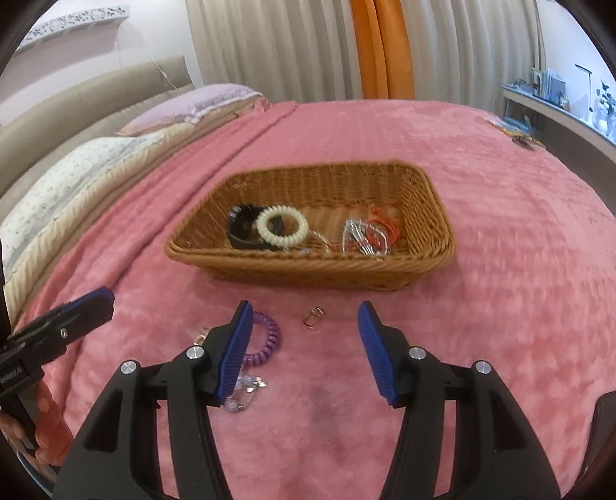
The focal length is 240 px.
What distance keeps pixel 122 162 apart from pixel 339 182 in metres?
0.58

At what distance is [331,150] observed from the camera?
0.51 meters

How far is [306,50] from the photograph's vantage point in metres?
1.37

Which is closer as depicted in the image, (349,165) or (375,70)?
(349,165)

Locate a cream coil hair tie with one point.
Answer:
(282, 226)

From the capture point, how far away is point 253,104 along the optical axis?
3.635 feet

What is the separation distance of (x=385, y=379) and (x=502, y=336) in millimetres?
167

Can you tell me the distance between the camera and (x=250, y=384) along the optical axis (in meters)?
0.16

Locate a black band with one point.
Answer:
[241,227]

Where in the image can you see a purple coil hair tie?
(266,339)

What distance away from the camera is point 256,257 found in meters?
0.19

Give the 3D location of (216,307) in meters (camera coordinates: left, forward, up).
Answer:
(0.096, 0.233, -0.060)

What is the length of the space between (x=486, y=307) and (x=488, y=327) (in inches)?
0.88

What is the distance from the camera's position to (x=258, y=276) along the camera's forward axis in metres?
0.24

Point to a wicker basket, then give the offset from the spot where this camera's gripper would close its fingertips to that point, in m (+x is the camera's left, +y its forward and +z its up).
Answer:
(308,269), offset (0.000, 0.050, 0.022)

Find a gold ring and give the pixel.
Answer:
(314,317)

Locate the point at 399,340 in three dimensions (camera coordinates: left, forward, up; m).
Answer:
(-0.037, 0.085, -0.036)

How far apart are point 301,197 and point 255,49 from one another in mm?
1966

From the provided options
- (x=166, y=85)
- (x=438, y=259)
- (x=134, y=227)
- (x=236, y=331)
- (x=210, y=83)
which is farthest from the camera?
(x=210, y=83)

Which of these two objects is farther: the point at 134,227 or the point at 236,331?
the point at 134,227

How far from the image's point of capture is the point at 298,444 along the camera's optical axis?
126mm

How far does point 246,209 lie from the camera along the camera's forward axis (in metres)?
0.27
